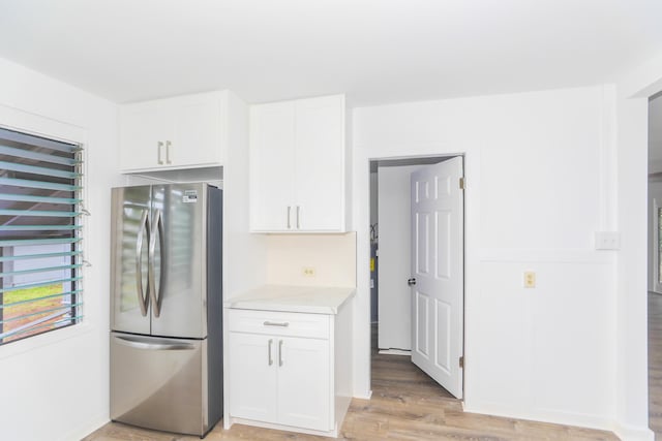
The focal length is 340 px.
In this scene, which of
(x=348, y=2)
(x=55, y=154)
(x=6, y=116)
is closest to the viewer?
(x=348, y=2)

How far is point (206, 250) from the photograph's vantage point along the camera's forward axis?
2193 millimetres

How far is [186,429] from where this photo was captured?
86.9 inches

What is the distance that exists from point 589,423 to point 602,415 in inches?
4.1

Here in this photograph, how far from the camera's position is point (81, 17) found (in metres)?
1.49

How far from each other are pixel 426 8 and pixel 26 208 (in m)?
2.41

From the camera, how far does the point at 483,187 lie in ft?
8.03

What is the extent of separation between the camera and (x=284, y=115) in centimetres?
250

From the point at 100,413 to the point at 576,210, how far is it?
3.59 metres

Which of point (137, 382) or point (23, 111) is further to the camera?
point (137, 382)

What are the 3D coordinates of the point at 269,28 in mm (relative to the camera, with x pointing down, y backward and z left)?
(-913, -1594, 292)

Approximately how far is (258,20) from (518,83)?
1.71 metres

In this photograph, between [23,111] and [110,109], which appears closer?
[23,111]

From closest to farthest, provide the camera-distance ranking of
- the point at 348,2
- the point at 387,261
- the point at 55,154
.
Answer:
1. the point at 348,2
2. the point at 55,154
3. the point at 387,261

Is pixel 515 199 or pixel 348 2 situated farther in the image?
pixel 515 199

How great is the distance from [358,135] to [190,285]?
1655mm

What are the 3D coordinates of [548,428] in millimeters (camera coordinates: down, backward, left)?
(1405, -2271, -1472)

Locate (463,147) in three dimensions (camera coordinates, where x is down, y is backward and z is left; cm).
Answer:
(-54, -249, -98)

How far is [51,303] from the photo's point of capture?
2.09 meters

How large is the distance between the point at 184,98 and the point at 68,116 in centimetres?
71

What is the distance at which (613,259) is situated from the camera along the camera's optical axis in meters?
2.26

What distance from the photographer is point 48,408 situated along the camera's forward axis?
6.63ft

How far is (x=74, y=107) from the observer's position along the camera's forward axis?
2.20m
